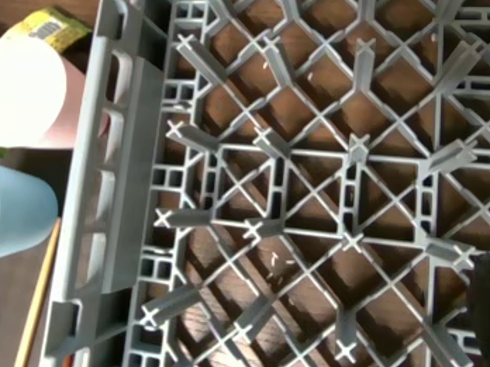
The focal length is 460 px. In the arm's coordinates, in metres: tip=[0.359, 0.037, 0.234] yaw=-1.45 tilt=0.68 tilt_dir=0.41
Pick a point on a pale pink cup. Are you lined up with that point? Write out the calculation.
Pale pink cup: pixel (26, 89)
Going straight down, the gripper lands at: (314, 250)
Offset right in the image ≈ -0.183 m
Offset up in the image ≈ 0.105 m
Image right, in the arm's axes = (cos(yaw), sin(yaw)) = (cos(-1.45), sin(-1.45)) = (0.121, -0.993)
Image up, in the arm's axes = (-sin(yaw), cos(yaw)) = (0.993, 0.121)
Move = offset right × image right + offset up × image up = -0.183 × (0.121, -0.993) + 0.105 × (0.993, 0.121) = (0.082, 0.194) m
New position = tip + move = (0.359, 0.037) + (0.082, 0.194) = (0.441, 0.231) m
Length of the move = √(0.082² + 0.194²) = 0.211 m
Lined up (within 0.02 m)? 0.211 ≥ 0.02, so no
